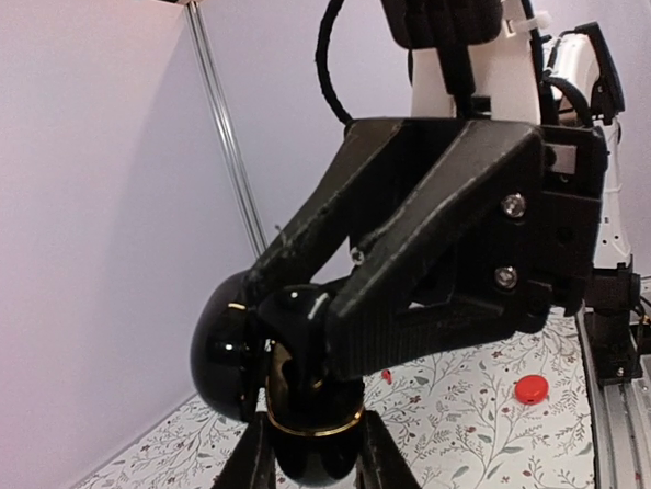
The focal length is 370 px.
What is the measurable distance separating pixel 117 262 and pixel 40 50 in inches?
17.90

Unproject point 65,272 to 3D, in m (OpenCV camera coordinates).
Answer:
(-0.453, 0.051, 0.543)

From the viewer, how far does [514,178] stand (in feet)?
0.283

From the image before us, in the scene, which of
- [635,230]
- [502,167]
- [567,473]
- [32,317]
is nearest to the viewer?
[502,167]

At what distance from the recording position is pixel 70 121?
0.571 meters

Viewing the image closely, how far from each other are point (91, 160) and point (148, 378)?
1.444ft

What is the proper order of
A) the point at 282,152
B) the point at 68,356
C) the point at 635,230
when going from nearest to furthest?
the point at 68,356 < the point at 635,230 < the point at 282,152

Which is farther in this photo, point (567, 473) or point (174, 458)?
point (174, 458)

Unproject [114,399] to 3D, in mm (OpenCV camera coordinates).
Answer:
(-388, 290, 577)

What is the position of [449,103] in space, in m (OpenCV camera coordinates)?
(0.044, -0.050, 0.121)

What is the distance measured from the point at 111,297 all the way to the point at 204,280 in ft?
0.782

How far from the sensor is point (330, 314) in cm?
6.4

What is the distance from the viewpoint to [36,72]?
19.83 inches

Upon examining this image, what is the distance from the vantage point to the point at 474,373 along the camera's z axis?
1.762 feet

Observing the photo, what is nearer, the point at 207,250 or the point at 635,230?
the point at 635,230

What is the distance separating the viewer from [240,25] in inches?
32.21

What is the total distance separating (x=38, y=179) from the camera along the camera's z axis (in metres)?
0.514

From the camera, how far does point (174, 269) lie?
751 millimetres

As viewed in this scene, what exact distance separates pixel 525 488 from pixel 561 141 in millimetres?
379

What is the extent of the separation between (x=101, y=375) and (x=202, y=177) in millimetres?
505

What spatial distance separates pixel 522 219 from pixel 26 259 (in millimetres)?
674

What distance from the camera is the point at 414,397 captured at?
0.531 meters

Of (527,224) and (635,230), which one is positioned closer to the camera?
(527,224)
